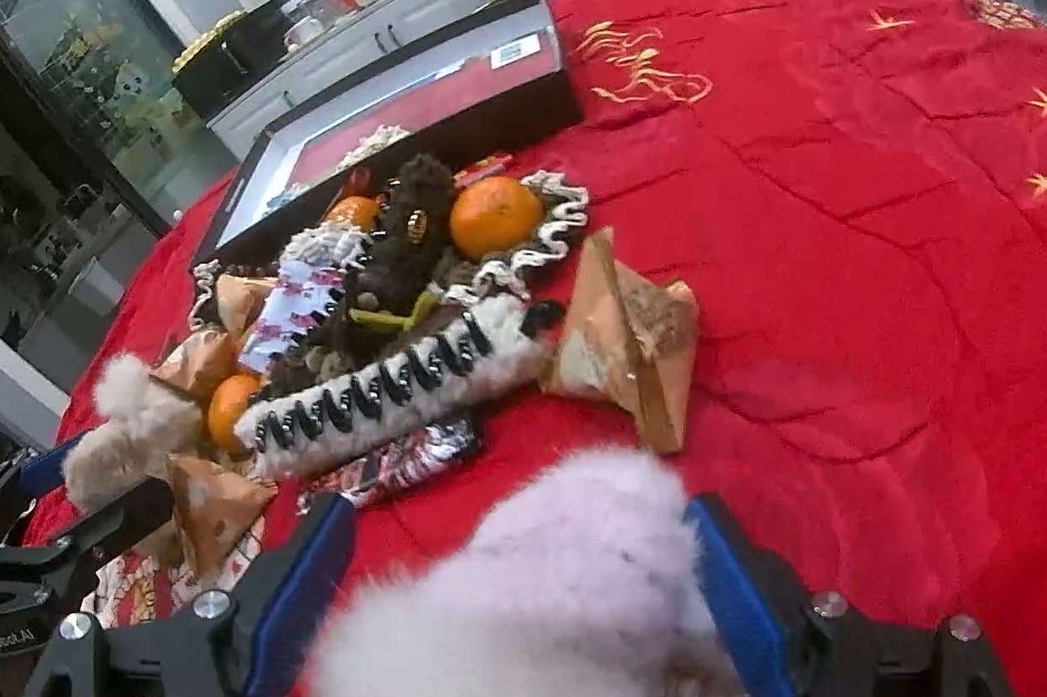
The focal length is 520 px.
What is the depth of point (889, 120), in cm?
16.7
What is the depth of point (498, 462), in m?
0.162
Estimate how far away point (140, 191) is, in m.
1.556
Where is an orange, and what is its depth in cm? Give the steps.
Pixel: (494, 213)
Edge pixels: (450, 231), (538, 198)
Size in pixels = sqrt((538 - 450)**2 + (231 - 198)**2) = 94 px
True size ~ 3.8 cm
Distance from the camera = focal length * true size / size in pixels = 520 * 3.8 / 94 = 21.0 cm
